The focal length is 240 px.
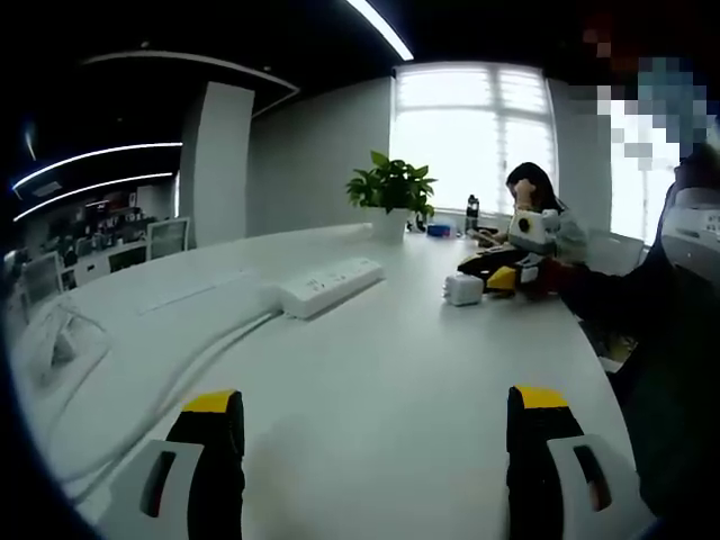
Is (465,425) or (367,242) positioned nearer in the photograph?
(465,425)

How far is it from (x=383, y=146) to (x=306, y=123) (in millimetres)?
1217

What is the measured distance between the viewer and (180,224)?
1443mm

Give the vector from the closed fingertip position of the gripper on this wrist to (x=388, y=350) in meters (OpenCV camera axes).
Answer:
(0.020, 0.013, 0.092)

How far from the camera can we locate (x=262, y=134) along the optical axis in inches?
114.04

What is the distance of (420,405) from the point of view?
150 millimetres

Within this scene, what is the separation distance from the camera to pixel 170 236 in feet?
4.563

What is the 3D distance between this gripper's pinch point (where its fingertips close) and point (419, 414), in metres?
0.056

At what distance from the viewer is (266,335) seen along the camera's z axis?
22.8cm

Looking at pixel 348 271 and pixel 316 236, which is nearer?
pixel 348 271

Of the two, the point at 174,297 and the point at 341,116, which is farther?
the point at 341,116

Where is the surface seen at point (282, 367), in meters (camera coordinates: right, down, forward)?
(-0.073, 0.071, 0.183)

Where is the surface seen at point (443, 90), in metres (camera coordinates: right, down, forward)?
(0.765, -1.997, 1.791)

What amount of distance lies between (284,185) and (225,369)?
3.249 metres

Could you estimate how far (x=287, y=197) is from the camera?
9.600 ft

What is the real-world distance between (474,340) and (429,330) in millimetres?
51

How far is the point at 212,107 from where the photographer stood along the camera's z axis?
5.658 feet

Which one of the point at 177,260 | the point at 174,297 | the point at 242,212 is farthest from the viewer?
the point at 242,212

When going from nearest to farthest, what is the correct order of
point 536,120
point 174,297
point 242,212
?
point 174,297
point 536,120
point 242,212

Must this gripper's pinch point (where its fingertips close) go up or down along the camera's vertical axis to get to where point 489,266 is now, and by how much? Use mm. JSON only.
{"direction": "up", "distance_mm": 78}

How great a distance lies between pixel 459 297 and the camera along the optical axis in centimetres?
31.0

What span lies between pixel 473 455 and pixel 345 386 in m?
0.104

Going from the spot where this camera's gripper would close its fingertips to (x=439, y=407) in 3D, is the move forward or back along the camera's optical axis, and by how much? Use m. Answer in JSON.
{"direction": "forward", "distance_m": 0.023}

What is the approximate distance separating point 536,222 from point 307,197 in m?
2.846

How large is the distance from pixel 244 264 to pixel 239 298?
0.221 meters

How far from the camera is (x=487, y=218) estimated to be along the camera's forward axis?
193.3cm

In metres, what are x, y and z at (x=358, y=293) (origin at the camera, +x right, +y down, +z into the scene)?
(-0.017, 0.015, 0.353)
